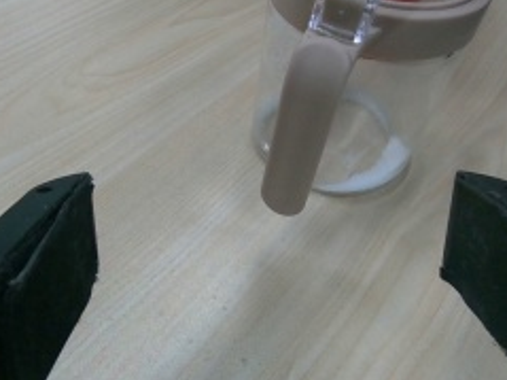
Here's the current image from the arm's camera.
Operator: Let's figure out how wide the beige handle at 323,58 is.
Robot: About 1.7 cm across.
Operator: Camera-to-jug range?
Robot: It's roughly 14.6 cm from the lens.
